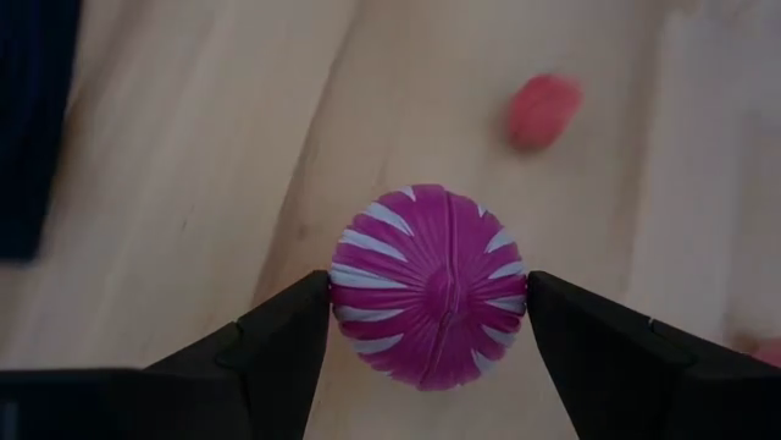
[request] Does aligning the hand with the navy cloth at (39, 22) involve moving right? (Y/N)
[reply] N
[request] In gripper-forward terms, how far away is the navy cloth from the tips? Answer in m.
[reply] 0.051 m
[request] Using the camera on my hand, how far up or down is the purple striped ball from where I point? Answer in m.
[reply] Up by 0.011 m
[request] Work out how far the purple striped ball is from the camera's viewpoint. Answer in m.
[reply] 0.096 m
